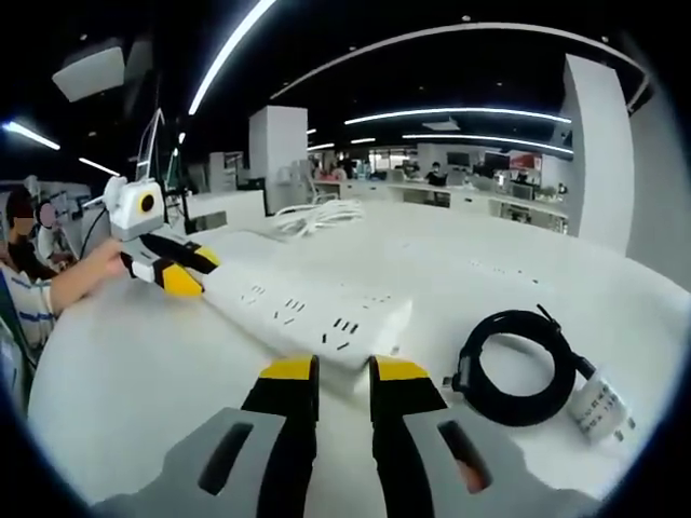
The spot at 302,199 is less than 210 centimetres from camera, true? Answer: no
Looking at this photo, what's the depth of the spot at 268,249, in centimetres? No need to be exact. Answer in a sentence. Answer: In camera coordinates, the spot at 268,249 has a depth of 39 centimetres.
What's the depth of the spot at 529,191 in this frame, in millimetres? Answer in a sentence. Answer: From where the picture was taken, the spot at 529,191 is about 2340 millimetres away.
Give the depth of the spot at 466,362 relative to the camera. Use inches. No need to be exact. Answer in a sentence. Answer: From the viewpoint of this photo, the spot at 466,362 is 5 inches away.
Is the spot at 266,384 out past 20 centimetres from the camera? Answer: no
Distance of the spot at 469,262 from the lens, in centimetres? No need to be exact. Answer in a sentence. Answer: The z-distance from the camera to the spot at 469,262 is 32 centimetres.
